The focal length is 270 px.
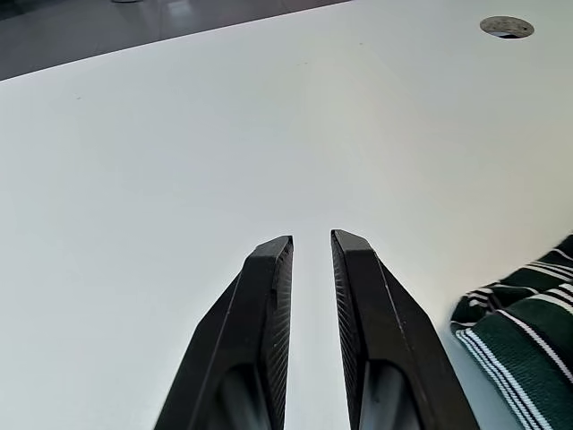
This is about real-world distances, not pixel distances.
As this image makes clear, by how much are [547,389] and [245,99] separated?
0.319m

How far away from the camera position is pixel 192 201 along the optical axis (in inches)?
8.98

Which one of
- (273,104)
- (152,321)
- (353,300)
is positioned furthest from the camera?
(273,104)

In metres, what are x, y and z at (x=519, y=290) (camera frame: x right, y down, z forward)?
(0.128, 0.035, 0.155)

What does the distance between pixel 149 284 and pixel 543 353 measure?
0.227 metres

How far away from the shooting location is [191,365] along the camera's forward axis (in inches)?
2.25

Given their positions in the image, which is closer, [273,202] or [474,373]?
[474,373]

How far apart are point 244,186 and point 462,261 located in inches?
6.78

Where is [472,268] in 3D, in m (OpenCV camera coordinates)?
(0.115, 0.025, 0.177)

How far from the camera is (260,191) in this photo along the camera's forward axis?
227 millimetres

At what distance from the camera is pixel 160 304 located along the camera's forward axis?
18.4 centimetres

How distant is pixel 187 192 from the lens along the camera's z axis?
23.3 centimetres

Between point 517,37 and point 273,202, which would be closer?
point 273,202

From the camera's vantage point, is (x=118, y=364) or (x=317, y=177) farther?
(x=317, y=177)

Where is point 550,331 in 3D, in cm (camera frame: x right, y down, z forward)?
(11.5, 4.6, 12.1)

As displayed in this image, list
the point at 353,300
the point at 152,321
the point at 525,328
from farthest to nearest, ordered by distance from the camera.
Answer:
the point at 152,321
the point at 525,328
the point at 353,300

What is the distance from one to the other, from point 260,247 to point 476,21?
451 millimetres

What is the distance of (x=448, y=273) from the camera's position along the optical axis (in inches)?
6.93

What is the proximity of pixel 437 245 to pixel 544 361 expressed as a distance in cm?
8.6

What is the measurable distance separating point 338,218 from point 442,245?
0.242 feet

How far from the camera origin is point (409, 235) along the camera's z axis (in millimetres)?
194

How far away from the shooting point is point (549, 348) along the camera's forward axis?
0.117 m

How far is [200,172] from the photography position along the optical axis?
0.243 metres
